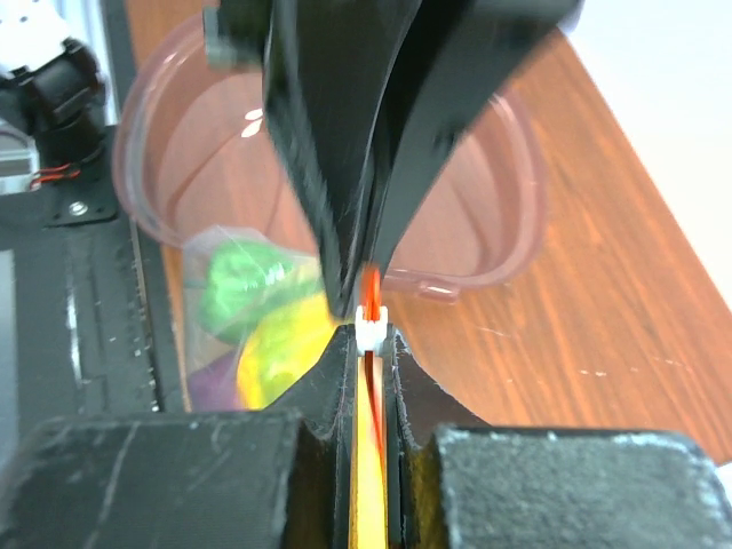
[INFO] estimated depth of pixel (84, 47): 0.403 metres.
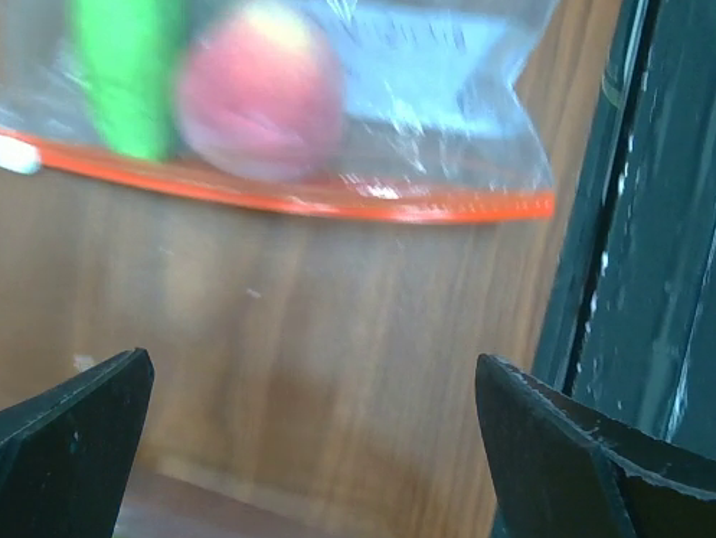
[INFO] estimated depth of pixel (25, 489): 0.087 metres.
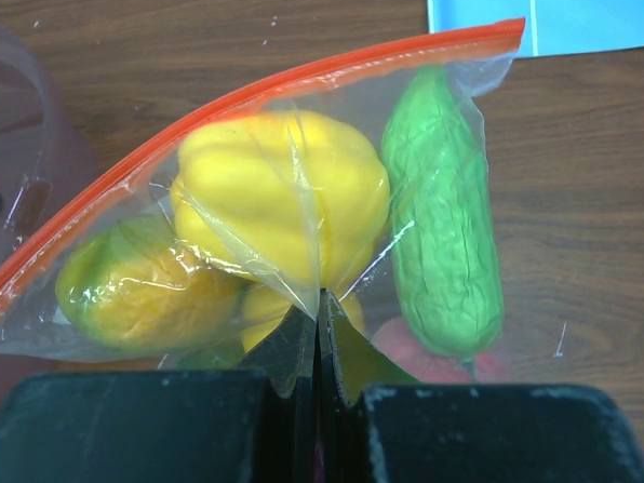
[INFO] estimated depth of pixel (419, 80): 0.173 metres.
